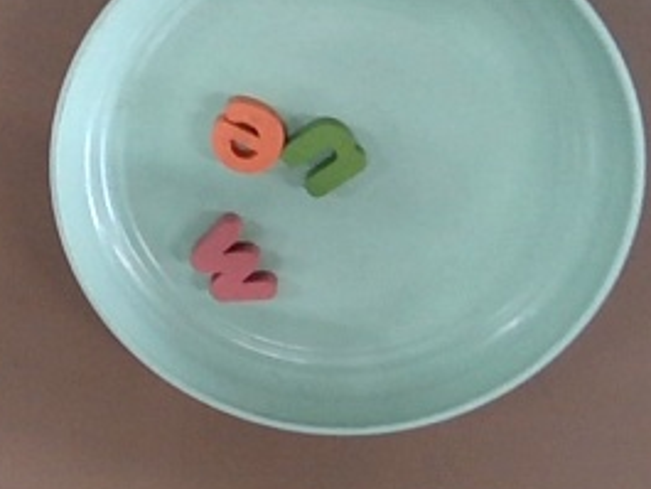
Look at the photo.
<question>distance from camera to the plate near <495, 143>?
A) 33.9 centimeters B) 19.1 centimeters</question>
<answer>A</answer>
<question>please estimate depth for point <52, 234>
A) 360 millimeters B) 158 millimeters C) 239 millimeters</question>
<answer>A</answer>
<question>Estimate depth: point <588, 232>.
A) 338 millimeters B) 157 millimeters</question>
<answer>A</answer>
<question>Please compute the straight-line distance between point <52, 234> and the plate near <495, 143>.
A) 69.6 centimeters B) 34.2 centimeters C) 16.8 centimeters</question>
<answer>C</answer>
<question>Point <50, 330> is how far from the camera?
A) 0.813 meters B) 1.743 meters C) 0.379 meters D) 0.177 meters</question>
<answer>C</answer>
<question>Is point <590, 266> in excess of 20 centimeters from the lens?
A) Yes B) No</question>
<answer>A</answer>
